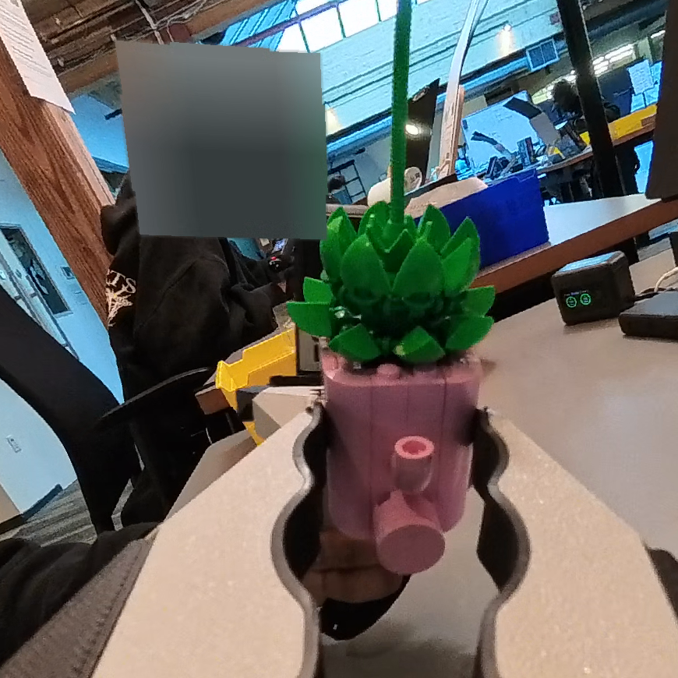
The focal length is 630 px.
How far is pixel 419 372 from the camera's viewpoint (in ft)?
0.420

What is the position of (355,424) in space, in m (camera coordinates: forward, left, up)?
(0.131, -0.004, -0.020)

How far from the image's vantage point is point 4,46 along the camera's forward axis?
1.972 metres

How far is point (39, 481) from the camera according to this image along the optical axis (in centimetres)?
447.8

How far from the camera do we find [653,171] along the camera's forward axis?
339mm

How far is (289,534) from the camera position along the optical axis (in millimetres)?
96

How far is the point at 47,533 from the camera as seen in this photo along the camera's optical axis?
12.062ft

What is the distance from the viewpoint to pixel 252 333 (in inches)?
53.35

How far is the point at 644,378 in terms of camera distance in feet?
1.574

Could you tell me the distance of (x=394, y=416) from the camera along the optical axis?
5.04 inches

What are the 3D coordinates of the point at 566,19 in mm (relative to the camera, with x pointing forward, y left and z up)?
(1643, -561, 725)
